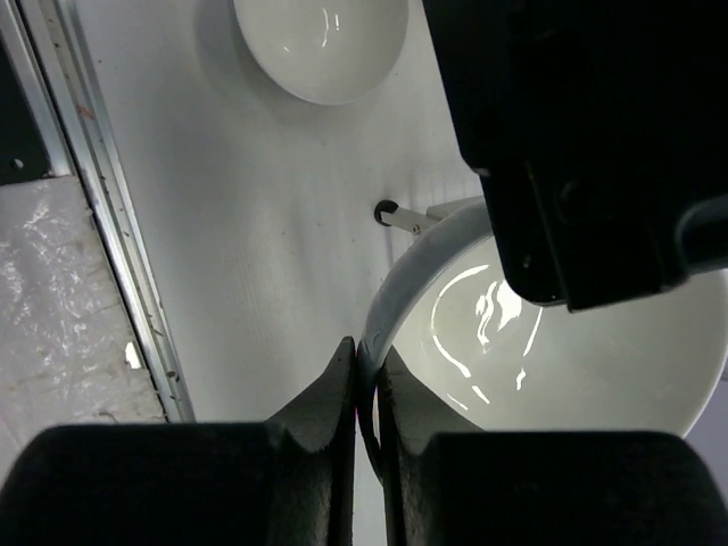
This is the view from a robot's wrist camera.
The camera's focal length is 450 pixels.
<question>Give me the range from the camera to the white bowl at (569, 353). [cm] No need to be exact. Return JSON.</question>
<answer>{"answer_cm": 17}</answer>
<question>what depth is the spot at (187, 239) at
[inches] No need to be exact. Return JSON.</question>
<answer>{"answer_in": 13}</answer>
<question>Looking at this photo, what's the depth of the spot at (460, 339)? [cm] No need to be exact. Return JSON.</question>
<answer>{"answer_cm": 17}</answer>
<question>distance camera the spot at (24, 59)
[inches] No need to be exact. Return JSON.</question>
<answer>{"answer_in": 10}</answer>
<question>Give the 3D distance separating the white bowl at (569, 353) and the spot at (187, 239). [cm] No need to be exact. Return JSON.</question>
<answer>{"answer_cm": 27}</answer>
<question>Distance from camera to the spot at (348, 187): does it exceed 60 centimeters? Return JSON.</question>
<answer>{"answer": false}</answer>
